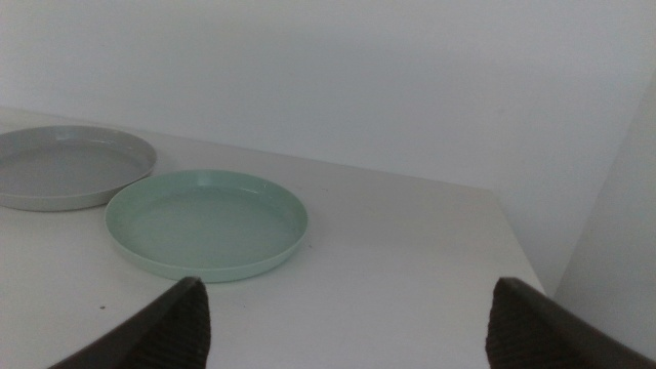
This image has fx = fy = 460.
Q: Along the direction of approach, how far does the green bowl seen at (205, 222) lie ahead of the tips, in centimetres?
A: Roughly 31.3cm.
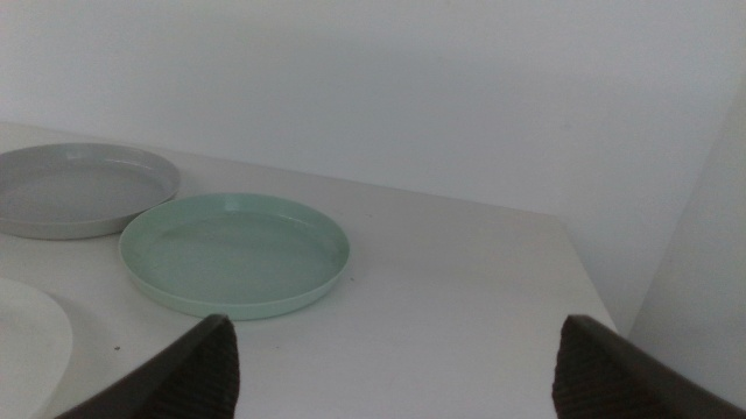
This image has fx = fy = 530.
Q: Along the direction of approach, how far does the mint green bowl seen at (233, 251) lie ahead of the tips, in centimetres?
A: Roughly 31.5cm.
